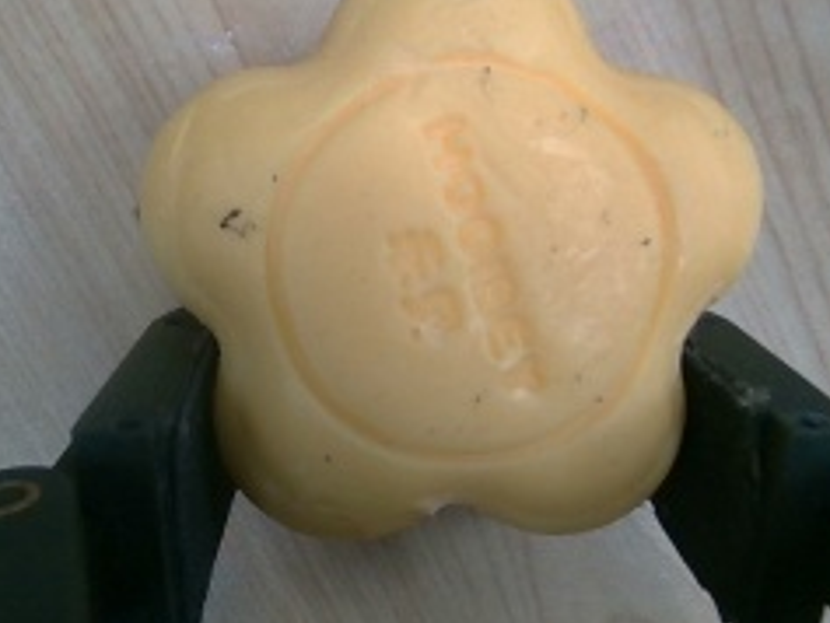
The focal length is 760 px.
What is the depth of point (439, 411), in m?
0.07
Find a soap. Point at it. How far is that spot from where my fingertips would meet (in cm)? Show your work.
Where the fingertips would meet: at (451, 376), depth ≈ 11.2 cm
Soap: at (446, 236), depth ≈ 6.2 cm
Forward = object depth - fingertip depth = 6.2 - 11.2 = -5.0 cm
Right of the fingertips ≈ -0.4 cm
Down from the fingertips ≈ -1.4 cm
Straight-line distance = sqrt(forward^2 + right^2 + down^2) = sqrt((-5.0)^2 + (-0.4)^2 + (-1.4)^2) = 5.2 cm
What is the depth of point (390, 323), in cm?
6.4
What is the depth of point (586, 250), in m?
0.06
